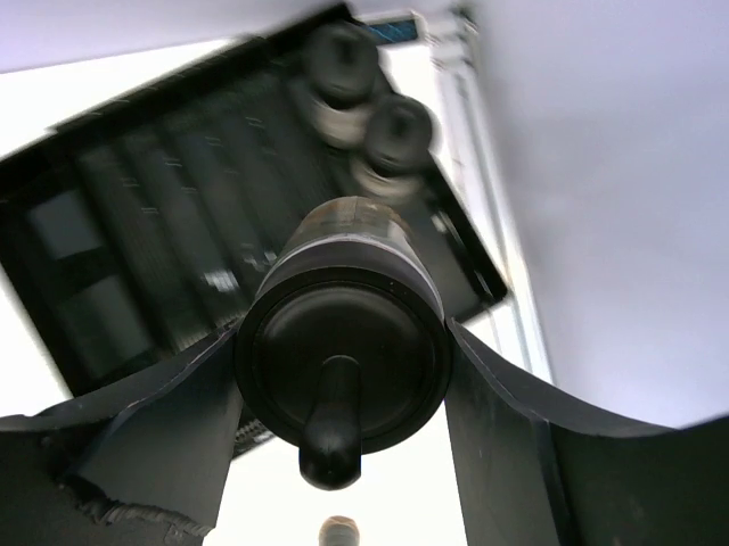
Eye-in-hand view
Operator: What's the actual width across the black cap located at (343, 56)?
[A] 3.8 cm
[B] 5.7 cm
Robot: [B] 5.7 cm
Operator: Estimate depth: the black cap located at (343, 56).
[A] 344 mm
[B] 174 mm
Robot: [A] 344 mm
